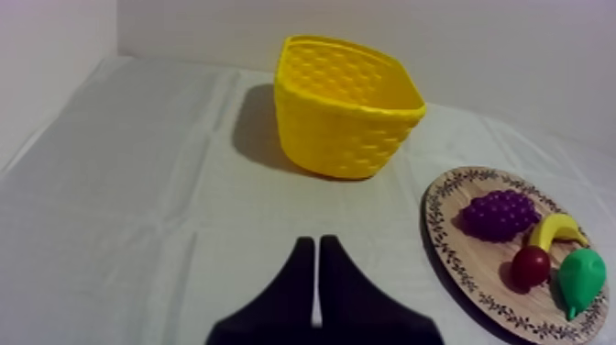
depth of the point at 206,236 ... 345 mm
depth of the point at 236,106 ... 548 mm
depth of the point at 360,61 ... 568 mm
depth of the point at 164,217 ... 350 mm
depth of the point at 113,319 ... 249 mm
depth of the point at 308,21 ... 618 mm
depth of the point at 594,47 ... 624 mm
